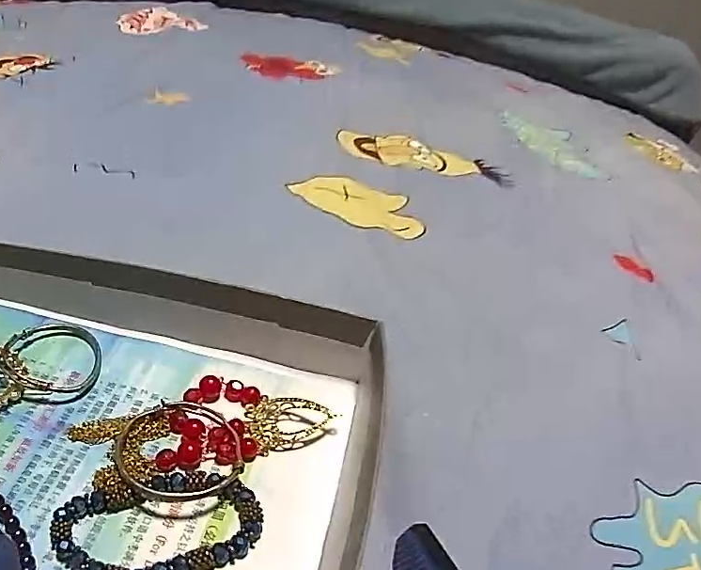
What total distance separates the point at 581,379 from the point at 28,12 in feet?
3.318

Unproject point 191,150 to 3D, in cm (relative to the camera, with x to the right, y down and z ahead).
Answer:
(-12.2, -11.1, 44.3)

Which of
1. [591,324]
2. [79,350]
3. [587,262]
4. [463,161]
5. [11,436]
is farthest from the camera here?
[463,161]

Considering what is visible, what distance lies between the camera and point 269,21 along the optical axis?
968 mm

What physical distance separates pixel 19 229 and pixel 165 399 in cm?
17.9

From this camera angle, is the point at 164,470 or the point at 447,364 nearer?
the point at 164,470

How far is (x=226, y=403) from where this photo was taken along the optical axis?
8.96 inches

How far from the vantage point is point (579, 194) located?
54.0 cm

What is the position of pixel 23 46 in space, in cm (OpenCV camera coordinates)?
(-43.0, -36.1, 67.7)

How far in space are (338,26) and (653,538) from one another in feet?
3.319

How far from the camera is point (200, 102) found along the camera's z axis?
1.802 ft

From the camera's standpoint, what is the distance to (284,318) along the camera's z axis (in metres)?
0.244

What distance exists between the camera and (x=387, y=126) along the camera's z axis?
1.872 feet

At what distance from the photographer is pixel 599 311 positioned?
0.362 meters

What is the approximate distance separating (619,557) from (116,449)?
0.210 m

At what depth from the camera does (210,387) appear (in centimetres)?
22.9

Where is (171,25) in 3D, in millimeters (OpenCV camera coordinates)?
(-255, -423, 829)

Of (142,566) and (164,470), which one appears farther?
(164,470)

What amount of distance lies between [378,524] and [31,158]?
378mm

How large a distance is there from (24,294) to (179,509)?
5.72 inches

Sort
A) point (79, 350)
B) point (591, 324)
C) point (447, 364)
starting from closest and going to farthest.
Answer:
point (79, 350)
point (447, 364)
point (591, 324)

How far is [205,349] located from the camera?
251mm

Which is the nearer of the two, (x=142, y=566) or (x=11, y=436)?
(x=142, y=566)
